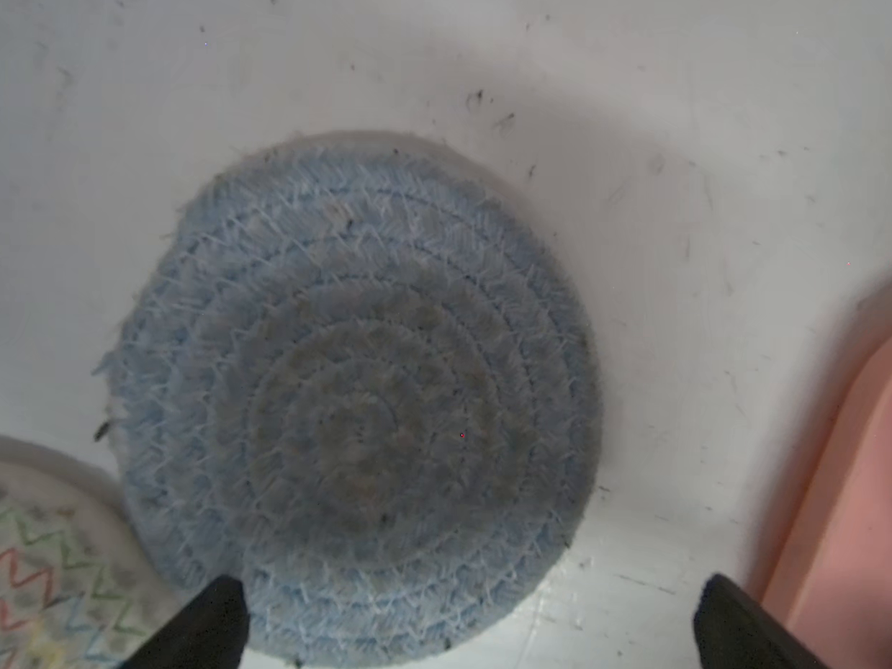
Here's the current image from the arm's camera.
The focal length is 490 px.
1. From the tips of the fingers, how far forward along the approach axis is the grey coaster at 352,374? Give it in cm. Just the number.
2.4
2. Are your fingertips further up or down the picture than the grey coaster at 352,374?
down
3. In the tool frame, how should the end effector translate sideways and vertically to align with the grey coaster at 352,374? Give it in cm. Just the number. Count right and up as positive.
[-2.4, 3.2]
